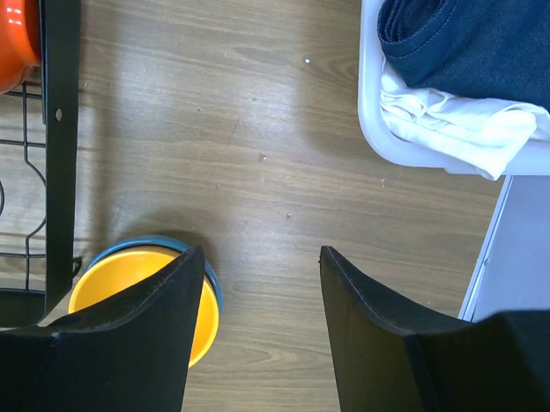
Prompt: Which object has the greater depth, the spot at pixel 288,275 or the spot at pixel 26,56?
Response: the spot at pixel 288,275

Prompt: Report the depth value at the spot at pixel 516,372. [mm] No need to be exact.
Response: 35 millimetres

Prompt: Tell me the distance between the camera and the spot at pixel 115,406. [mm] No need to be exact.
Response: 69 millimetres

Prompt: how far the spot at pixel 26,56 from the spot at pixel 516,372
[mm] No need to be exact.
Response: 271 millimetres

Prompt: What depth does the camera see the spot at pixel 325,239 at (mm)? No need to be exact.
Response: 336 millimetres

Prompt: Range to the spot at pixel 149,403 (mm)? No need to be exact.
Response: 84 millimetres

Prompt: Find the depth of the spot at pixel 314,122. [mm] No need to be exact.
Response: 308 millimetres

